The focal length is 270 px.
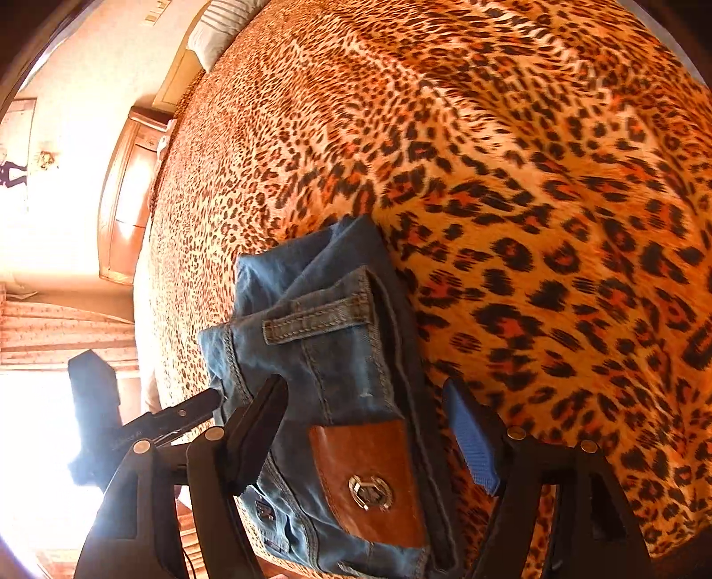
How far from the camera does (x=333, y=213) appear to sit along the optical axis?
20.5cm

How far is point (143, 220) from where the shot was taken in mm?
1486

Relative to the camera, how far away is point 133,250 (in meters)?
1.646
